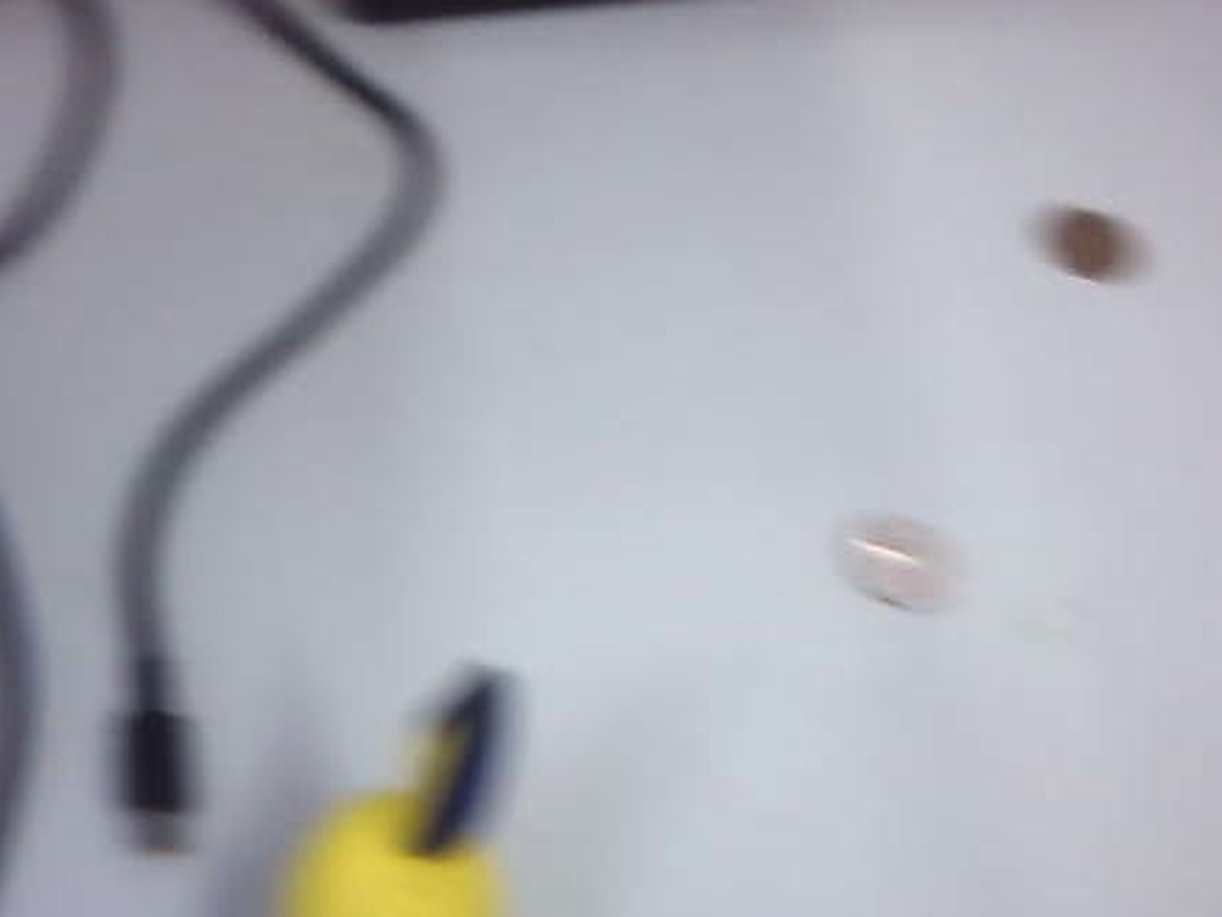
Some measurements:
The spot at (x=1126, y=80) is 0.00 meters above the work surface.
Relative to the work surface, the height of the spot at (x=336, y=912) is 0.05 meters.
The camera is 0.21 meters above the work surface.
